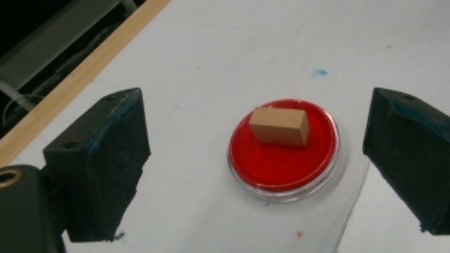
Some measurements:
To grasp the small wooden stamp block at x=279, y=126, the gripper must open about 2.4 centimetres.
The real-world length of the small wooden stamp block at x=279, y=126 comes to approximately 3.9 centimetres.
